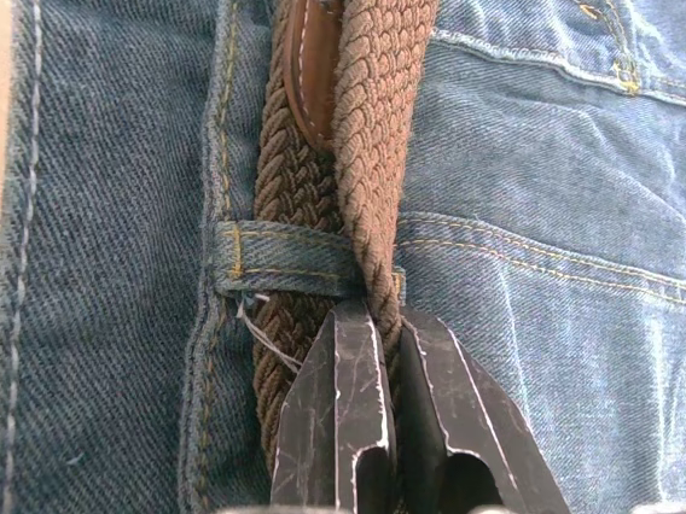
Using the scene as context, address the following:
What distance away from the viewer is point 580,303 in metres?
0.16

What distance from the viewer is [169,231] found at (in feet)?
0.30

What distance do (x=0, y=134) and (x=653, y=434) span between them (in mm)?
204

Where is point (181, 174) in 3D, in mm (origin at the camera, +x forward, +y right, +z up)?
(95, -32, 17)

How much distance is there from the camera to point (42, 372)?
77mm

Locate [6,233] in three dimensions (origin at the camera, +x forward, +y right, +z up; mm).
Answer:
(78, -56, 4)

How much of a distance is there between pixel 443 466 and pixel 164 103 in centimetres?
8.4

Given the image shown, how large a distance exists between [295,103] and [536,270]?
93 mm

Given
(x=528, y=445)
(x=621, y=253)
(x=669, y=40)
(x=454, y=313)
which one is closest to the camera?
(x=528, y=445)

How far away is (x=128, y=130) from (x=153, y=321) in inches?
1.46

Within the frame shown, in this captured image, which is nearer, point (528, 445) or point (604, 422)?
point (528, 445)

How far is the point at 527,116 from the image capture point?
151 mm

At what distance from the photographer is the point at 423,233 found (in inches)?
4.80

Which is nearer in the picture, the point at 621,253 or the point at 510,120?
the point at 510,120

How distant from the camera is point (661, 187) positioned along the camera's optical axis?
19.4cm

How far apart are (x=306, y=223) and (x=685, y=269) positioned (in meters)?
0.18

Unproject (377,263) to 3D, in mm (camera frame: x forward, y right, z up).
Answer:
(88, 6, -1)

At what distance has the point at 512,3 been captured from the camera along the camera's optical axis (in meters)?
0.16

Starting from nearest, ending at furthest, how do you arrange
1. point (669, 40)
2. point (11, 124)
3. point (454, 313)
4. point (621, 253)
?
point (11, 124)
point (454, 313)
point (621, 253)
point (669, 40)

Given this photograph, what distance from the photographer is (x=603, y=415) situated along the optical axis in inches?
5.98

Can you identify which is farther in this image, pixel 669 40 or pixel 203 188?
pixel 669 40

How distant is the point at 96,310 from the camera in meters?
0.08
